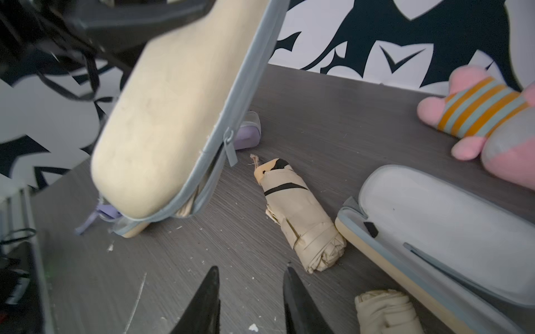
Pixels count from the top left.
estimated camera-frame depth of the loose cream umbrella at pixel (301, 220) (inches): 9
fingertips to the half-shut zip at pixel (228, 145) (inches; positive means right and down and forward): (-1, -2, 2)
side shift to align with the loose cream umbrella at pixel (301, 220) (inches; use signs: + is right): 2
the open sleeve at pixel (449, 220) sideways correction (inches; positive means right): 10
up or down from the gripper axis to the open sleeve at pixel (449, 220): down
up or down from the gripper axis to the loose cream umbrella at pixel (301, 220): down
